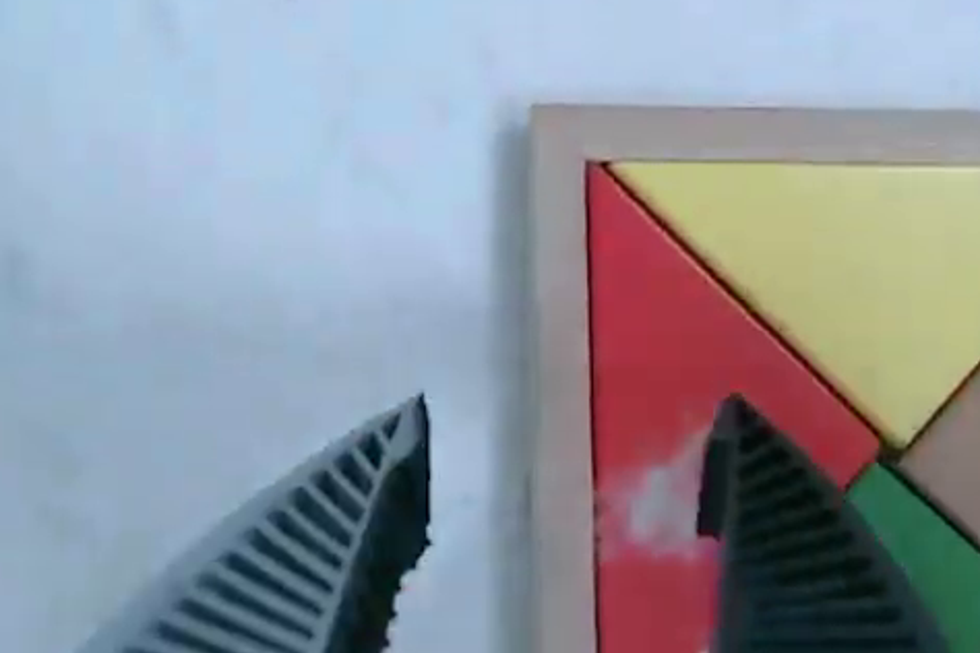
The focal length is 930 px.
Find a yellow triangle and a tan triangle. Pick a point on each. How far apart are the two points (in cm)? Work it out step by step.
Yellow triangle: at (892, 273), depth ≈ 16.0 cm
Tan triangle: at (970, 461), depth ≈ 15.8 cm
Difference in the image plane ≈ 3.4 cm
Depth difference = 16.0 - 15.8 = 0.2 cm
Distance = sqrt(difference in the image plane^2 + depth difference^2) = sqrt(3.4^2 + 0.2^2) = 3.4 cm
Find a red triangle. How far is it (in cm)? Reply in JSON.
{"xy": [677, 346], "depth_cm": 15.7}
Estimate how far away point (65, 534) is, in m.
0.155
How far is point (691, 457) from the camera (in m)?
0.155
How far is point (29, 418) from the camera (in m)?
0.157
